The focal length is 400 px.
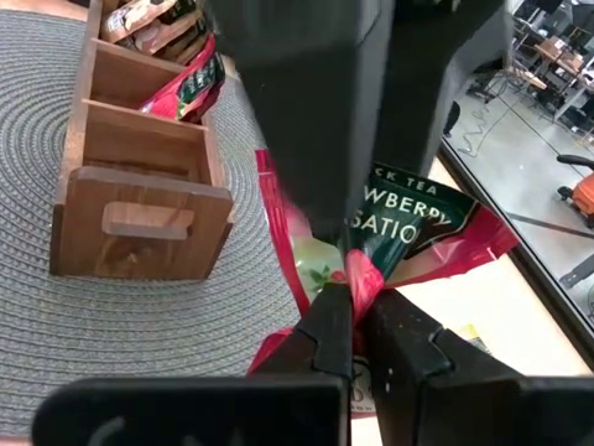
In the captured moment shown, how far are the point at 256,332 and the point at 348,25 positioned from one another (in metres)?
0.18

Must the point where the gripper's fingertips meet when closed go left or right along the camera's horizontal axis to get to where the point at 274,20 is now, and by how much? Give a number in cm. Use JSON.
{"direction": "left", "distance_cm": 2.0}

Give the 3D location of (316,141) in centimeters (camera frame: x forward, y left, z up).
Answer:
(7.9, -0.4, 1.6)

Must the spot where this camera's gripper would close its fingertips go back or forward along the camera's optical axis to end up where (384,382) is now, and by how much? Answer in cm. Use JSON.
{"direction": "back", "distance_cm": 3.0}

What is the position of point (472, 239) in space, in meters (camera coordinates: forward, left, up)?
(0.096, -0.043, -0.004)

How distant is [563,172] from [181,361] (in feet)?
15.46

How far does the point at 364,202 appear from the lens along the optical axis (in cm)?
9.5

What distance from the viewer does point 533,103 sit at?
4.74m

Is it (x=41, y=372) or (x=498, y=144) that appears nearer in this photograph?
(x=41, y=372)

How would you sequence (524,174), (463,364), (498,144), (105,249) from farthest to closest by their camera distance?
(498,144), (524,174), (105,249), (463,364)

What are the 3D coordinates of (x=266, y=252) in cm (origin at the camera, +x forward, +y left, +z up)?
(27.1, 2.0, -2.0)

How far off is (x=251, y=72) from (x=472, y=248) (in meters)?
0.07

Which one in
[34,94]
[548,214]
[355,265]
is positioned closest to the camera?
[355,265]

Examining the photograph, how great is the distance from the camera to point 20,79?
11.23 inches

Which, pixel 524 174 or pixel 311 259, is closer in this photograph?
pixel 311 259

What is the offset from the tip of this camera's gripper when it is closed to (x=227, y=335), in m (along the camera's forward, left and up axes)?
(0.106, 0.053, -0.041)

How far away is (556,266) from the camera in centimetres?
233.7

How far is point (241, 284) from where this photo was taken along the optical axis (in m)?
0.24

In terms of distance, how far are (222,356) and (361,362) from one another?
5.11 inches

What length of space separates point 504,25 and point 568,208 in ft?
12.50

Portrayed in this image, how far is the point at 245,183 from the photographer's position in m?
0.31

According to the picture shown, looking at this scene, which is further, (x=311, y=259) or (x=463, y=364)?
(x=311, y=259)

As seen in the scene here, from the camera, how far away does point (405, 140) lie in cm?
11.6

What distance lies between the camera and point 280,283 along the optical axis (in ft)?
0.84

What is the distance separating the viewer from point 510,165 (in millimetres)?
3365

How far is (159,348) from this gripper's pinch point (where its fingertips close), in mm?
125

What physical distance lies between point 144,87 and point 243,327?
19.1 cm
